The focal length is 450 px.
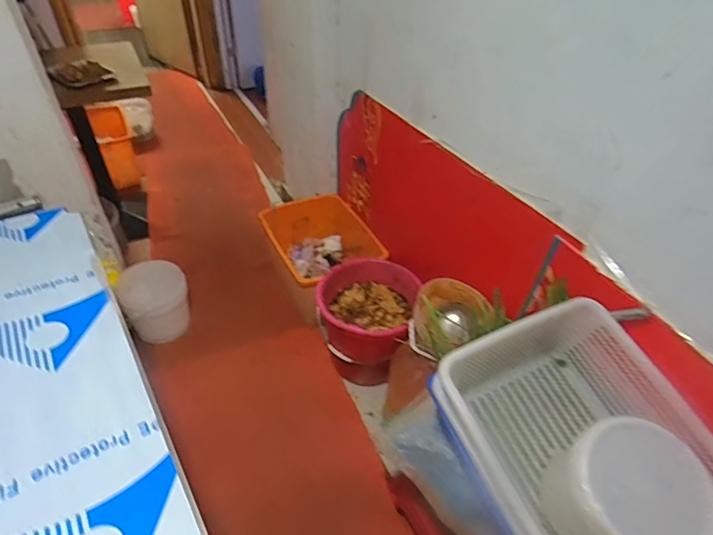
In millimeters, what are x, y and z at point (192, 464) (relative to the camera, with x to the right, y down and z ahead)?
(-541, 648, 1472)

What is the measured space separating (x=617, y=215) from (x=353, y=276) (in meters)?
0.933

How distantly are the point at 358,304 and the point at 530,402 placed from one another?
82.9 cm

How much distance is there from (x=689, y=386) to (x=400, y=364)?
2.389ft

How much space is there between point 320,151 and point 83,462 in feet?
5.744

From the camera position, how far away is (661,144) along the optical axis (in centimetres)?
69.4

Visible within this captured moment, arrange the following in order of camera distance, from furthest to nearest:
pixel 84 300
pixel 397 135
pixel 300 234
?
pixel 300 234 → pixel 397 135 → pixel 84 300

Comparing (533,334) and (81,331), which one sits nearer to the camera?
(81,331)

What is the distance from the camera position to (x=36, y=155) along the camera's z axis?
4.926ft

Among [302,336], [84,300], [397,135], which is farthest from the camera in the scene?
[302,336]

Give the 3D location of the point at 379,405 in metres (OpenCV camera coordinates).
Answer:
(0.084, 0.497, 1.607)

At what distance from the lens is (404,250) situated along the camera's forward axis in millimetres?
1765

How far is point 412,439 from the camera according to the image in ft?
3.287

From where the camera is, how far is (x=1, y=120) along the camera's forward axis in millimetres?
1403

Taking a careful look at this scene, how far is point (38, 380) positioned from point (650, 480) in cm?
94.8

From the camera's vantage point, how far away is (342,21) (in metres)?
1.727

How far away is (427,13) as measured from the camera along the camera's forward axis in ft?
4.305

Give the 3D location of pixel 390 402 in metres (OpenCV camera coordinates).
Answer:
(0.108, 0.422, 1.403)

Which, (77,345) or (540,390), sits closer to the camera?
(77,345)

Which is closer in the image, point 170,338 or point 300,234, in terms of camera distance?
point 170,338

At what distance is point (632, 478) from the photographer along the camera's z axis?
26.09 inches

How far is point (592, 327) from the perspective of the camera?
34.89 inches

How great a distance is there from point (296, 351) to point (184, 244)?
1064 mm
